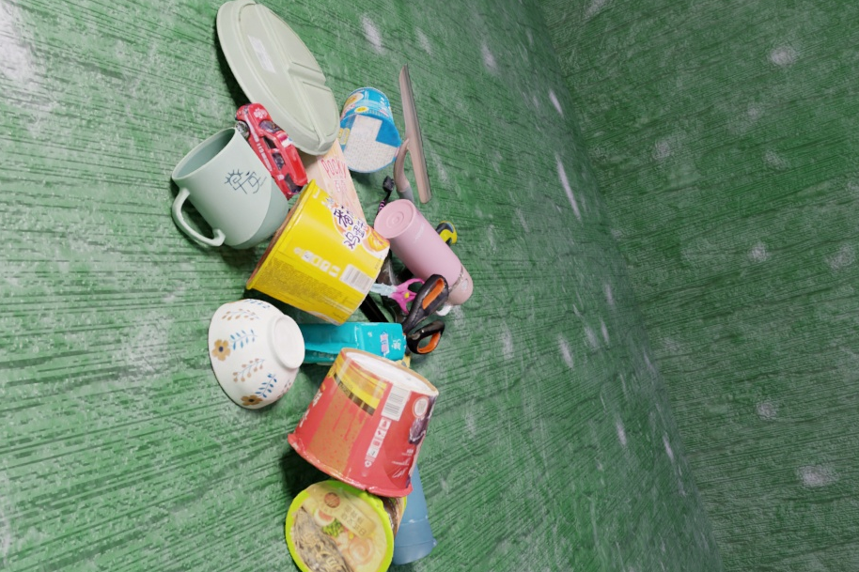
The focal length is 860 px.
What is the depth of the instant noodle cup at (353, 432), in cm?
88.1
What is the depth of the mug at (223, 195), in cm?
89.4
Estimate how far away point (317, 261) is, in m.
0.874
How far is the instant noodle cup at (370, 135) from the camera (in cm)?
125.8
